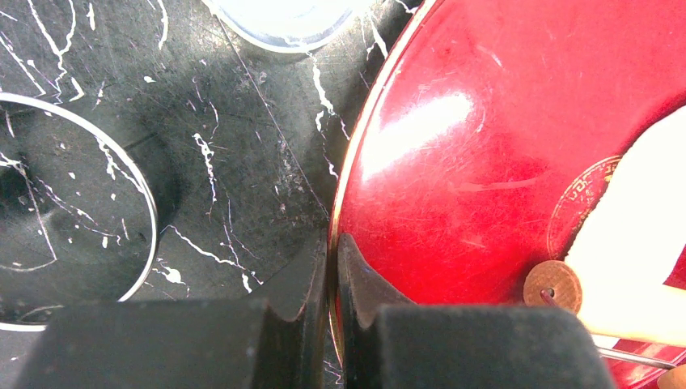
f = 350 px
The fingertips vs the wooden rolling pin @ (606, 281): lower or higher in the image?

Higher

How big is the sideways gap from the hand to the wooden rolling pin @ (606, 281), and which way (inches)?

5.7 inches to the right

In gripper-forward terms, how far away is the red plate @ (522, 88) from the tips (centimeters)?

4.5 centimeters

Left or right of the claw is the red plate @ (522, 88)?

Right

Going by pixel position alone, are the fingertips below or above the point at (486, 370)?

Above

